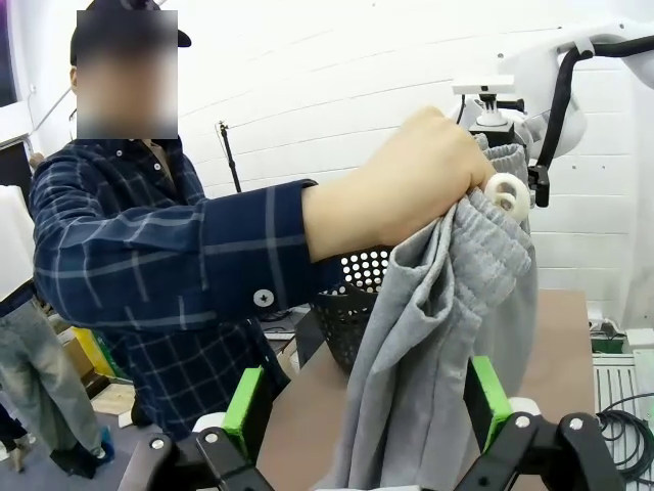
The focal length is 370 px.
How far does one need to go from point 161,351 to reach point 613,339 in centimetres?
187.7

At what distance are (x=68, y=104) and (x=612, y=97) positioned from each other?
181.39 inches

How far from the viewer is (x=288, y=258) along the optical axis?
244 millimetres

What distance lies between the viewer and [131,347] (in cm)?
53.4

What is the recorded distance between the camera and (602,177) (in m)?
1.346

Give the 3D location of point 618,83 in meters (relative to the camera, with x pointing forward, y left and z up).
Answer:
(1.122, -1.273, 0.722)

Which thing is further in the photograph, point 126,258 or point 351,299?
point 351,299

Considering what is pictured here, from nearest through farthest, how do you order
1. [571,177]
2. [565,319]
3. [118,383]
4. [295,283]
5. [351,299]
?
[295,283] < [351,299] < [565,319] < [571,177] < [118,383]

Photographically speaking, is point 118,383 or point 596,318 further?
point 118,383

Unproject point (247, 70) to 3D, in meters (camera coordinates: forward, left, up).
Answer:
(2.046, 0.479, 1.095)

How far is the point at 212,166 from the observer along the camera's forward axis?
2.510 m

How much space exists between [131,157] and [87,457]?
1880 mm

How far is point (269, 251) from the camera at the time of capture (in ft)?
0.797

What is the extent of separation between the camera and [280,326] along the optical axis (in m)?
2.458

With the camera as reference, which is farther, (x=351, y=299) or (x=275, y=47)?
(x=275, y=47)

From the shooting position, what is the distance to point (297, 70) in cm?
190.9

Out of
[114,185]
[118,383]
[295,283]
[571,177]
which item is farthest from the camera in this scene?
[118,383]

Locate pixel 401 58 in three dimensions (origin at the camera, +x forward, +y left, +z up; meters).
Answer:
(1.635, -0.370, 0.940)

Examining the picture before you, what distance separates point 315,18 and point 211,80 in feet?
2.797

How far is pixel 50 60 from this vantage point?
118.04 inches

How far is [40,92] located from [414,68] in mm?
4551

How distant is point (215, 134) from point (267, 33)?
801 mm

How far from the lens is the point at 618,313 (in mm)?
1483
